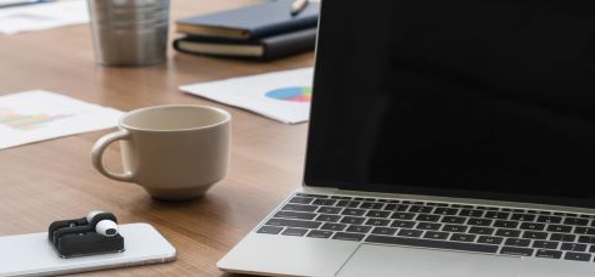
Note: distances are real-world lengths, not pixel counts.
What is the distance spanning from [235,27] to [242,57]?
0.16 ft

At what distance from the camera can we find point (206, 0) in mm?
2137

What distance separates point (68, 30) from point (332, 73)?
1.00 meters

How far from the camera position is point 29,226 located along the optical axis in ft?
2.85

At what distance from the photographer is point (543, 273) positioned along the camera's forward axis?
0.72 m

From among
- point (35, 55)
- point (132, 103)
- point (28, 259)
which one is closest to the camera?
point (28, 259)

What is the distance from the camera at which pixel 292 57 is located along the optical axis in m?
1.58

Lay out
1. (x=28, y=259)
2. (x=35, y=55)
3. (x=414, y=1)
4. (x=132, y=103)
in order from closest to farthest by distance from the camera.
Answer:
(x=28, y=259)
(x=414, y=1)
(x=132, y=103)
(x=35, y=55)

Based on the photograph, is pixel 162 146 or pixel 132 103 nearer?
pixel 162 146

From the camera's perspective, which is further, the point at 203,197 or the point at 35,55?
the point at 35,55

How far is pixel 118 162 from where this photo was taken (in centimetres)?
106

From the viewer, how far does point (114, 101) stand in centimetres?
131

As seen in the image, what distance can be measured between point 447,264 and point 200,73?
0.79m

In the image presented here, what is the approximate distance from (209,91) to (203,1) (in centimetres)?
81

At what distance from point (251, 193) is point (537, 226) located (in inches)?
10.6

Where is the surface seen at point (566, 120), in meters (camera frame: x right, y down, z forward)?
(0.22, -0.01, 0.85)

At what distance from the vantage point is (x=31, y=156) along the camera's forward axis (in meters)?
1.08

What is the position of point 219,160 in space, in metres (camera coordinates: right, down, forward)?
(-0.07, 0.02, 0.93)

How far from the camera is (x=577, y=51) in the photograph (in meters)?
0.87

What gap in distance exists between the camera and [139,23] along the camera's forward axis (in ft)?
4.90

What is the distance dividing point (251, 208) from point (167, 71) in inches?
24.5

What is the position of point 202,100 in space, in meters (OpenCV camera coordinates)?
(-0.12, -0.05, 1.31)

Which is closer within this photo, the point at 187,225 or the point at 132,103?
the point at 187,225
